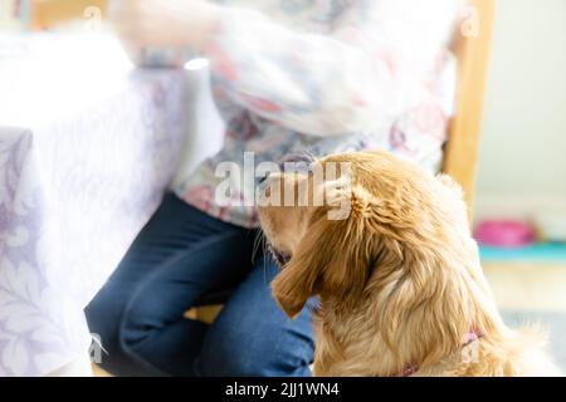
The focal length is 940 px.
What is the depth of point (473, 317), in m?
1.149
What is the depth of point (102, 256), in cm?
135.4
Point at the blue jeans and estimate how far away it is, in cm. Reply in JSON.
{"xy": [176, 287], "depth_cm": 155.6}
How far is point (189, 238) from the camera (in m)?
1.567
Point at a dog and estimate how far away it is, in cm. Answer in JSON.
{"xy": [389, 274], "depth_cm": 117.2}
